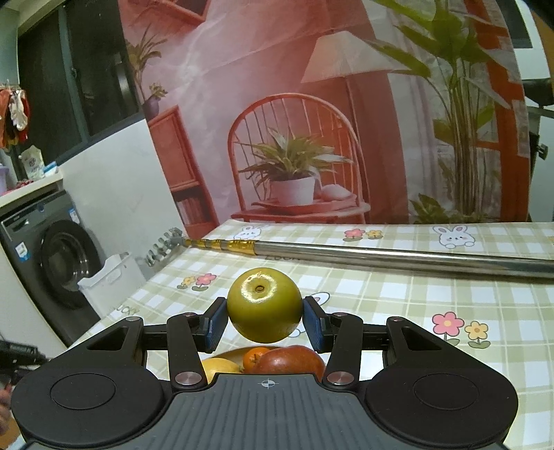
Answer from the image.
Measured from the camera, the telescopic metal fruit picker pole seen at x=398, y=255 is 35 cm away.
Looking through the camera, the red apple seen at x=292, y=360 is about 21 cm away.
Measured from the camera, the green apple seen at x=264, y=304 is 13 cm away.
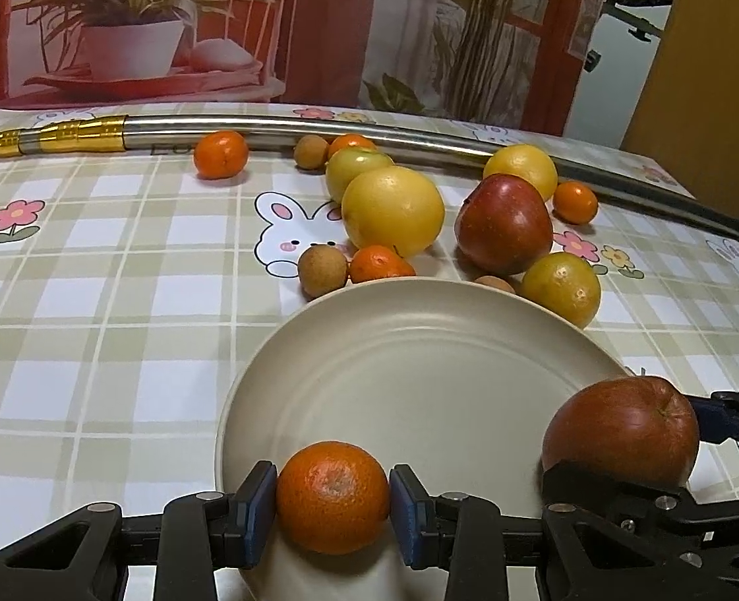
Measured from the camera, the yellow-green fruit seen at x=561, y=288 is 25 cm away.
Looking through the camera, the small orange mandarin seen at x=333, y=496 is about 13 cm away.
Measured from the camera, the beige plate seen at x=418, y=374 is 22 cm away.
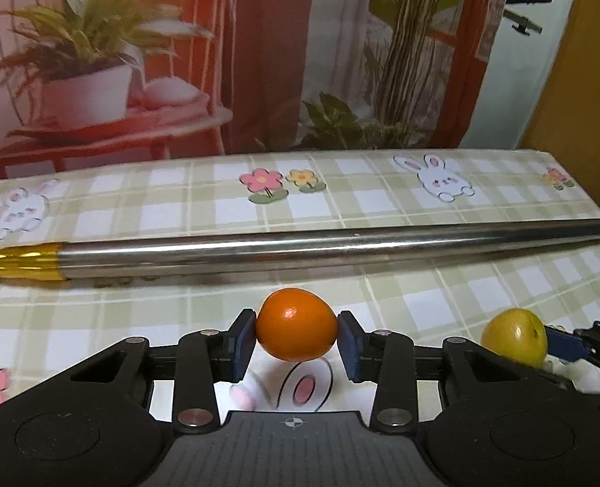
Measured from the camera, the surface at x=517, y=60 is 79 cm away.
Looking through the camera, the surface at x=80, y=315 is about 20 cm away.
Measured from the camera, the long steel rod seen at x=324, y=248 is 24 cm away.
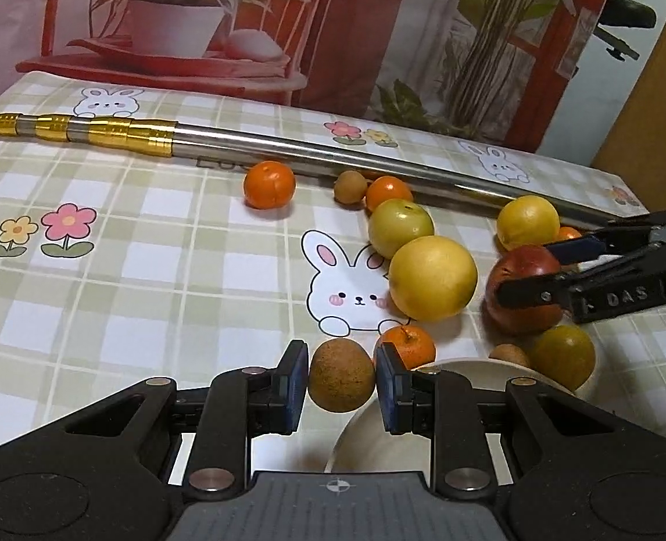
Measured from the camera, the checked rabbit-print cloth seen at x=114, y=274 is 25 cm away.
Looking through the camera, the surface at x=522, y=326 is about 27 cm away.
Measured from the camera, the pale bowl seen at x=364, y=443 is 20 cm away.
